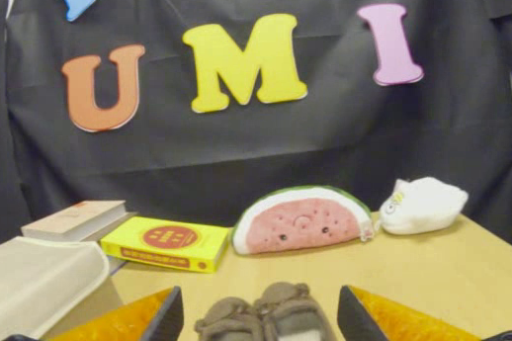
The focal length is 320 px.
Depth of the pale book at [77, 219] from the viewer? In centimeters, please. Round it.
65
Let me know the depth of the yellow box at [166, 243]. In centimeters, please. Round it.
62
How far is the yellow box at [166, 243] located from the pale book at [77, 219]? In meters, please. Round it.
0.25
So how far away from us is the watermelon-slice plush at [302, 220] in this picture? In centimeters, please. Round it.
63
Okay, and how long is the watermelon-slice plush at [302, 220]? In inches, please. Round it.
11
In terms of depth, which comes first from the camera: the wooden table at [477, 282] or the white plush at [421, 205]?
wooden table
